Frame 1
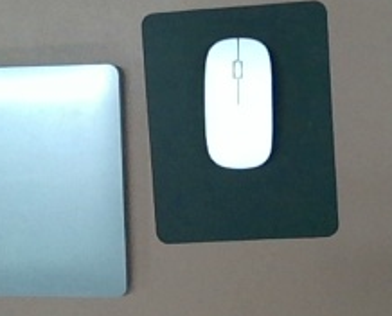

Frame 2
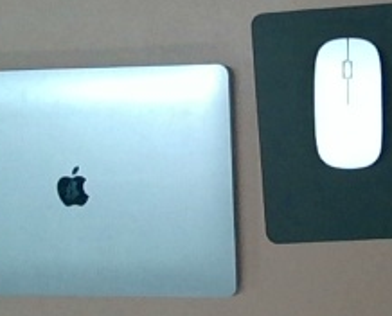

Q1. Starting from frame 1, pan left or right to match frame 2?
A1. left

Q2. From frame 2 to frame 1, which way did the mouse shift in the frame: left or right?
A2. left

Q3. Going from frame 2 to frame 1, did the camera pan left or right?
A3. right

